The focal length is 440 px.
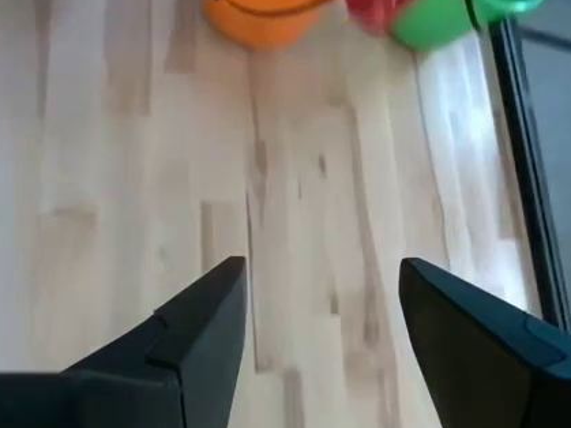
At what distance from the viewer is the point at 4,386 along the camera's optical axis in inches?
1.45

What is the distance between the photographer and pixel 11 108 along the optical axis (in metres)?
0.37

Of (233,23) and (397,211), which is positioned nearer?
(233,23)

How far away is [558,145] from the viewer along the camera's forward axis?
190.1 cm

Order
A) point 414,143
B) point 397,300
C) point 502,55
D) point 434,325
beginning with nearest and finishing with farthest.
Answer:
point 434,325 < point 397,300 < point 414,143 < point 502,55

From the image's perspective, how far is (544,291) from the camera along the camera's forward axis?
0.53m

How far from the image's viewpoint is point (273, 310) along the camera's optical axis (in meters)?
0.41

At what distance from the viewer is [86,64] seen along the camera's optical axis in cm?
40.1

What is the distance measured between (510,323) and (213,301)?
0.05 metres

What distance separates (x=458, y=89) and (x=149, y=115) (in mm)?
384

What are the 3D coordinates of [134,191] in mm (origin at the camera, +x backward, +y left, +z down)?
(-392, 133, -20)

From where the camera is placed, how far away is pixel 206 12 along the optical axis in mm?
452

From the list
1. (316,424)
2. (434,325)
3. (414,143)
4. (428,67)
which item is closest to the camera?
(434,325)

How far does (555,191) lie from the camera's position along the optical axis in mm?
1824

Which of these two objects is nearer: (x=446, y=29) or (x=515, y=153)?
(x=446, y=29)

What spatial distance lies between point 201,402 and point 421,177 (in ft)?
1.55

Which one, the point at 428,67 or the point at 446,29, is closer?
the point at 446,29

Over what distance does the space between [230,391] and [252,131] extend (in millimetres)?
375

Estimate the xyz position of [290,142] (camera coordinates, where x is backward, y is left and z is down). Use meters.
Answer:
(-0.457, -0.006, -0.074)

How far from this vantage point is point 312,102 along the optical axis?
477mm

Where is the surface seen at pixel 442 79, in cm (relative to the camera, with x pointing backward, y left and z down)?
(-55.2, -19.8, -17.0)

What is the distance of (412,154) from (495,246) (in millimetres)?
150

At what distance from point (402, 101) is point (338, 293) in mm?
244
